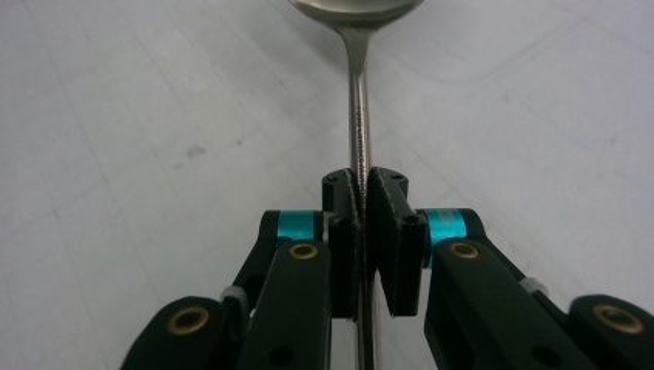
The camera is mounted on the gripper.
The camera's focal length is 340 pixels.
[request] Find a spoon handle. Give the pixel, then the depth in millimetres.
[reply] (358,100), 108 millimeters
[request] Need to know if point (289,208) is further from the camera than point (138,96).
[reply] No
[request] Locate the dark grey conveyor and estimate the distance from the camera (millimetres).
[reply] Dark grey conveyor not found
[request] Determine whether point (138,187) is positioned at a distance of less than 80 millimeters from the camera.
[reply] No
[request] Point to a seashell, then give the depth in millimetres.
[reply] Not in this picture
